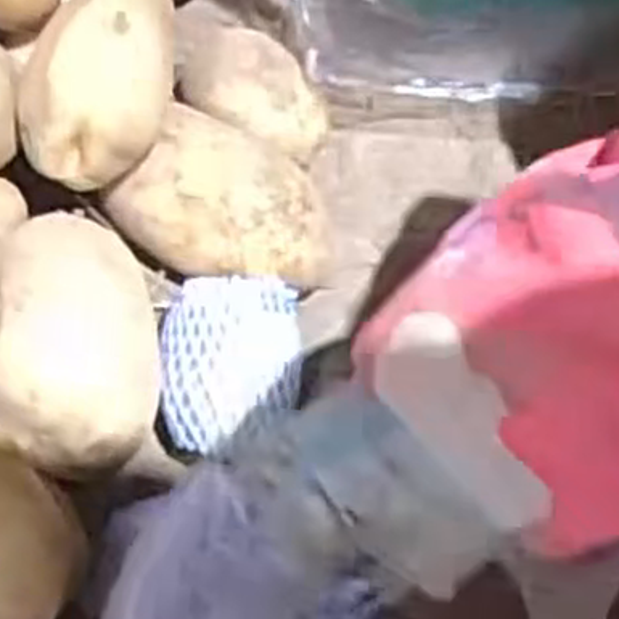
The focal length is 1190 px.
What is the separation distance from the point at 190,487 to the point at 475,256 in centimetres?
11.6

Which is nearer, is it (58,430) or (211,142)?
(58,430)

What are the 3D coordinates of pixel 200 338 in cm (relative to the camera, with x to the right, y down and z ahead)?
(-5.3, 1.4, 57.0)

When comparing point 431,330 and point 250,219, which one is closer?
point 431,330

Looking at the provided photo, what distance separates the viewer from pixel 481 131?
0.725 m

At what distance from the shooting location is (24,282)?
1.767ft

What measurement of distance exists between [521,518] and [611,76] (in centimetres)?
38.1

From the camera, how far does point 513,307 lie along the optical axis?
0.357m

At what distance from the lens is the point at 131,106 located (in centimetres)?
56.6

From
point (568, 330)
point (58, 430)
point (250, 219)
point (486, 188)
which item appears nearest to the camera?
point (568, 330)

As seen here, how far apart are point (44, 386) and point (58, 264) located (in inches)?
2.22

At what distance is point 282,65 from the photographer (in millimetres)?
645

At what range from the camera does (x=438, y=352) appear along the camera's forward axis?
36.1cm

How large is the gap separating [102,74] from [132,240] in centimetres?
9.6

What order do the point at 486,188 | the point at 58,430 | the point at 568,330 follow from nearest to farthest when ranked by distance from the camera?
1. the point at 568,330
2. the point at 58,430
3. the point at 486,188

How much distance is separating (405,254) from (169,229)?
144mm

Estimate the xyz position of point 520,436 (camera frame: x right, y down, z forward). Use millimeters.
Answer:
(60, 37, 354)

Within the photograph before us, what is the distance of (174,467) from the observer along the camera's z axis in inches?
23.23

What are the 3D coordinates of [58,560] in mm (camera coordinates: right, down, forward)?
(-100, 100, 467)

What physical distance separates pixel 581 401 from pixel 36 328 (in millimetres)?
271

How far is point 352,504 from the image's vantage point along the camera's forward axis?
0.359m

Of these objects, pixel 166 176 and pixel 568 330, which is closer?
pixel 568 330

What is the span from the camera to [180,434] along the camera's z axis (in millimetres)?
573
